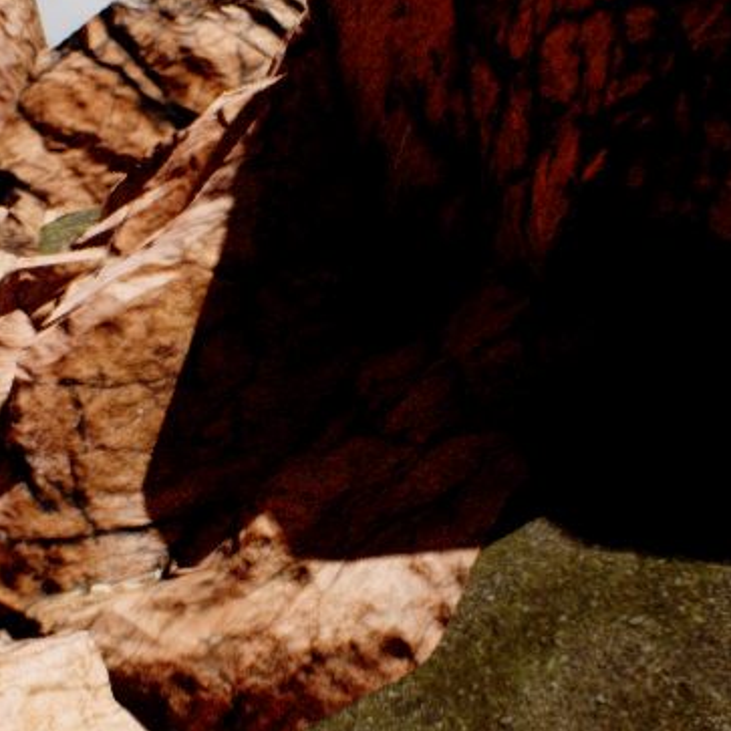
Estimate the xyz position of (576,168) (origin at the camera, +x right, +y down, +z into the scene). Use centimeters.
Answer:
(316, -302, 1048)

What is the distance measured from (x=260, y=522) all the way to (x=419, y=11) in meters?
10.7

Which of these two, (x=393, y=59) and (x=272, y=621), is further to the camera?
(x=393, y=59)

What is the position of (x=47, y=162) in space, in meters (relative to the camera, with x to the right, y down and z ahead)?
(-17.95, -11.38, 34.39)

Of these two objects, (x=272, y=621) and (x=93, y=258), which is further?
(x=93, y=258)

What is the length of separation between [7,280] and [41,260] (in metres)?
1.30

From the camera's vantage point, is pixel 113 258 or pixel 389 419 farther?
pixel 113 258

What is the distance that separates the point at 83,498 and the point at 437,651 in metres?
6.86

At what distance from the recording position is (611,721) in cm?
621

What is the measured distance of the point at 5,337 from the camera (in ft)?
53.9

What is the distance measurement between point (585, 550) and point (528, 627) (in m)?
1.08

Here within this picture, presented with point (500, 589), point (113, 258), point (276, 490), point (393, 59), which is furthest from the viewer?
point (113, 258)

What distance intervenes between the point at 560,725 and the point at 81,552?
807cm

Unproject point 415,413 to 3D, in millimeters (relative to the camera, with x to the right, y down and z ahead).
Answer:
(712, 765, 10180)

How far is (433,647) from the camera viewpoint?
7704mm

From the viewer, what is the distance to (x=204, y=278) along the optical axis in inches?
517

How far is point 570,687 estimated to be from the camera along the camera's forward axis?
6.60 metres

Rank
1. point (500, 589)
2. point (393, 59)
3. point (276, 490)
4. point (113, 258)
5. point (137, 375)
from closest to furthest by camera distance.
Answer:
point (500, 589) < point (276, 490) < point (137, 375) < point (393, 59) < point (113, 258)

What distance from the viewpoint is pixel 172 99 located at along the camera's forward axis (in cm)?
3565

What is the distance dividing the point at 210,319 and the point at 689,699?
9962 millimetres

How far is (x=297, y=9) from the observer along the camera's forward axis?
43.3m

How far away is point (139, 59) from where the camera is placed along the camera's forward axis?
36780mm

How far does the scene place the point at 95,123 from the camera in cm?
3535
